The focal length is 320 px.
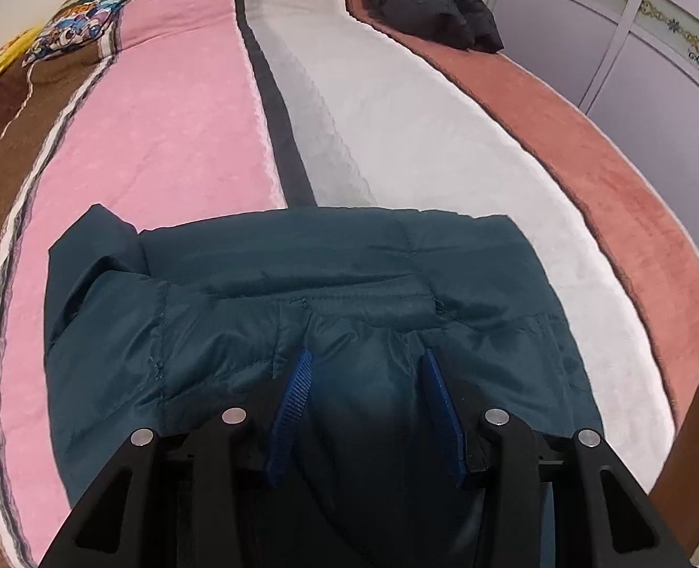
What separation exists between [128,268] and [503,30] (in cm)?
188.9

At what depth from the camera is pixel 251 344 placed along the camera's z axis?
0.392 feet

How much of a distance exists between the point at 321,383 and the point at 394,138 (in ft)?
1.029

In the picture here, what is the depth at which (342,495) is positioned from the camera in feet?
0.315

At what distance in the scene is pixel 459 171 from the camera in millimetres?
326

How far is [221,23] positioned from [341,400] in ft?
3.175

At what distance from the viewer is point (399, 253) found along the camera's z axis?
16.7 cm

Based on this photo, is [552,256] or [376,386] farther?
[552,256]

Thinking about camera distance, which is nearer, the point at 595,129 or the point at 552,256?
the point at 552,256

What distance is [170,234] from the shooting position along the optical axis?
0.535 ft

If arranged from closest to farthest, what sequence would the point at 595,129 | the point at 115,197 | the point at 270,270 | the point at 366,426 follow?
the point at 366,426 → the point at 270,270 → the point at 115,197 → the point at 595,129

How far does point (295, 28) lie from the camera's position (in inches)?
22.72

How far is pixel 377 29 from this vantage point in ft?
2.066

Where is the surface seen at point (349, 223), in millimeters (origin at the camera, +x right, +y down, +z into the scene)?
(0, -33, 175)

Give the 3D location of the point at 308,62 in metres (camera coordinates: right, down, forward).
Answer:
(-0.075, -0.376, 0.449)

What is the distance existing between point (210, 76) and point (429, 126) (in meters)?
0.360

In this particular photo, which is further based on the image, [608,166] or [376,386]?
[608,166]

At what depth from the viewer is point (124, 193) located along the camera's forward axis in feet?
0.839

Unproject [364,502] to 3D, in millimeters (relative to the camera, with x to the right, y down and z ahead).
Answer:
(4, 77, 94)

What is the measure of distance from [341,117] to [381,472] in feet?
1.229

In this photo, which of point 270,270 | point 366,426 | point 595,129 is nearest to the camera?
point 366,426

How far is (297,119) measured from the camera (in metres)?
0.346

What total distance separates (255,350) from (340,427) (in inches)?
1.71
